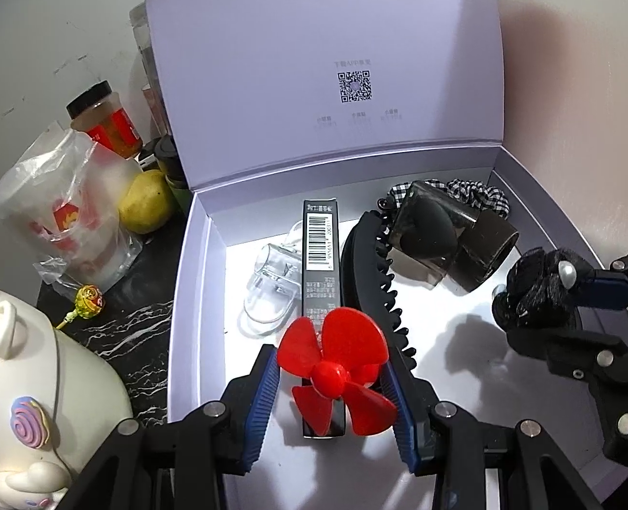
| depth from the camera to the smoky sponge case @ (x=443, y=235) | 15.0 centimeters |
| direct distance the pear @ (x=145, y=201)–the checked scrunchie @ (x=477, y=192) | 25.7 centimeters |
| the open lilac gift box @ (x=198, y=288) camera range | 15.1 centimeters |
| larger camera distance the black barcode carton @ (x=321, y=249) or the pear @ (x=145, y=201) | The pear |
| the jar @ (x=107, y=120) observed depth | 25.0 centimeters |
